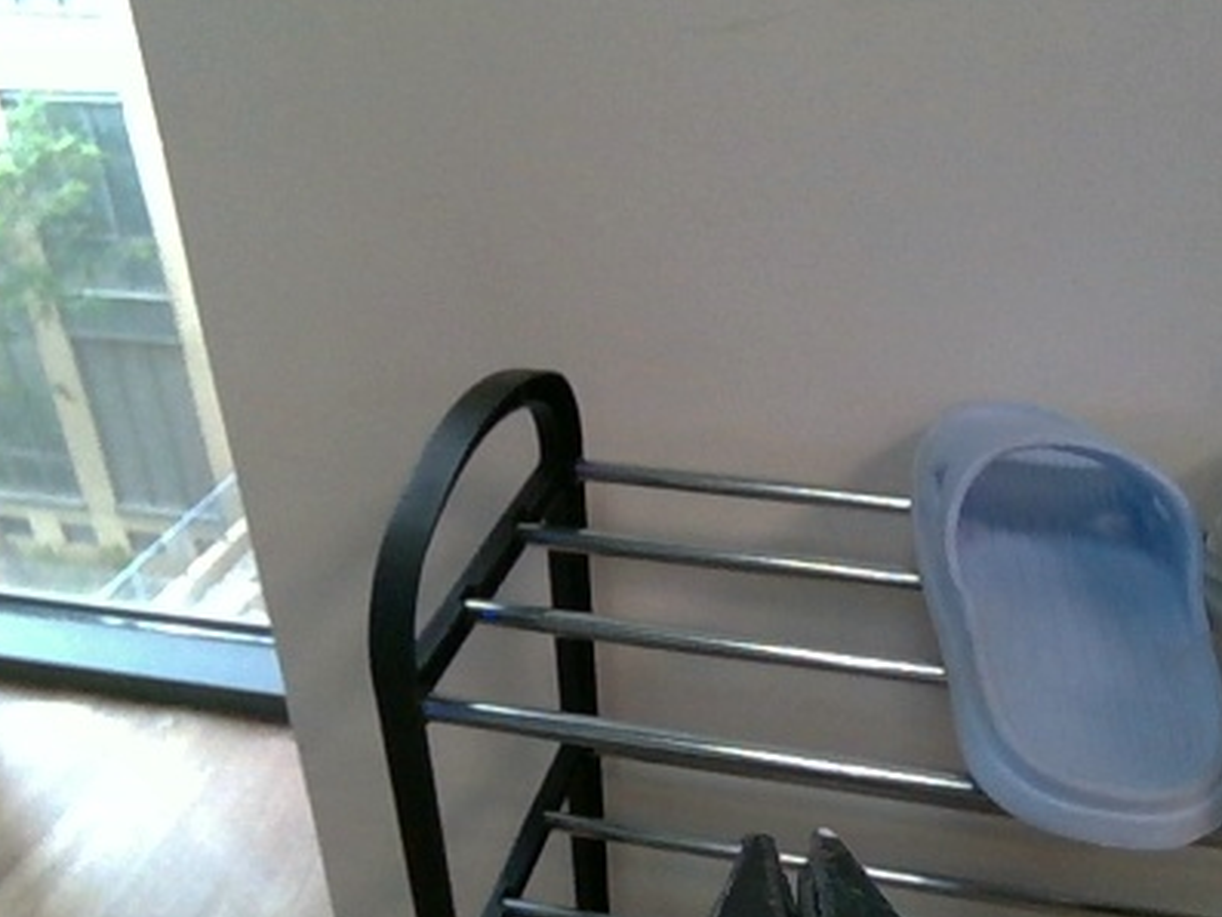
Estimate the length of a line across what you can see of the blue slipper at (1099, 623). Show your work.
Real span ≈ 8.7 cm
Endpoints: (940, 649), (1205, 606)
Span in pixels = √((1205 − 940)² + (649 − 606)²) = 268 px
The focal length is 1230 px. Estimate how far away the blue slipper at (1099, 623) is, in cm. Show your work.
Distance = focal length × real span ÷ span in pixels = 1230 × 8.7 ÷ 268 = 39.9 cm
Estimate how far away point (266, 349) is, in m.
0.595
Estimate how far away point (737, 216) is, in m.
0.502
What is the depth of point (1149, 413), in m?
0.506
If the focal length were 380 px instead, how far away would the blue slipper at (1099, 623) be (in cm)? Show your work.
Distance = focal length × real span ÷ span in pixels = 380 × 8.7 ÷ 268 = 12.3 cm
